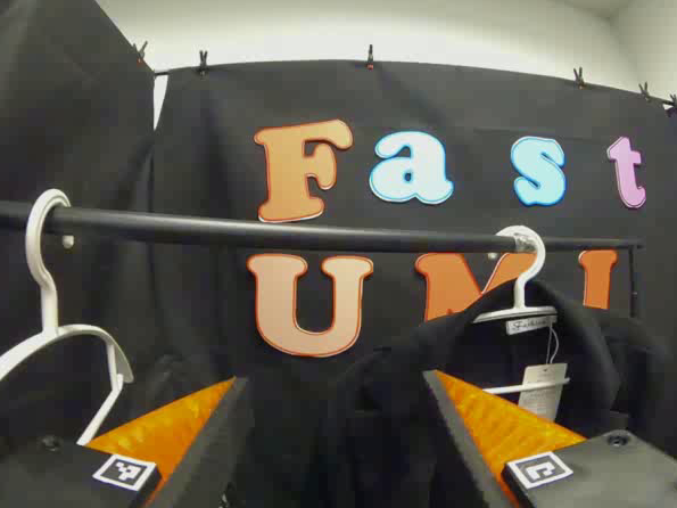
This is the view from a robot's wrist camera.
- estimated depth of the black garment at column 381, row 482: 0.336 m.
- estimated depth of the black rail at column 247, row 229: 0.216 m.
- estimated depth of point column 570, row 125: 0.969 m.
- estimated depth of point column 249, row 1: 1.813 m.
